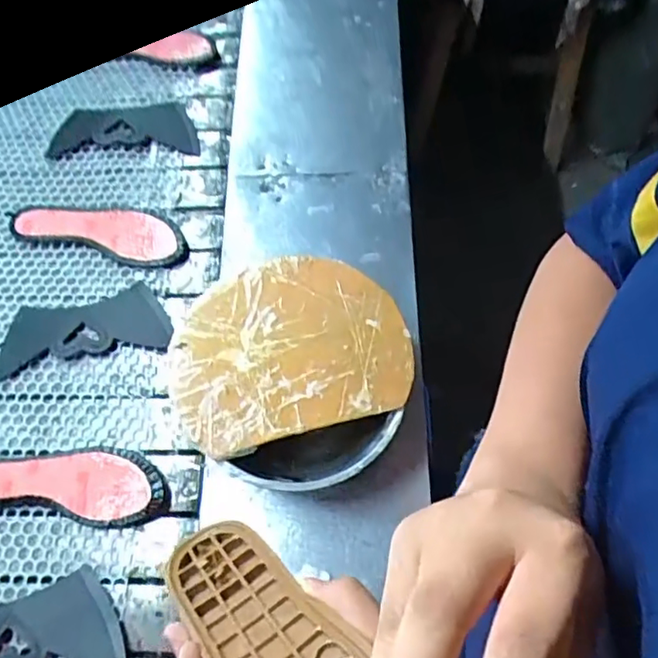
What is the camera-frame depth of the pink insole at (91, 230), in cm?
78.9
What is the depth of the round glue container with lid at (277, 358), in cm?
62.6
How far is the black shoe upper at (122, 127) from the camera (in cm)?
86.8
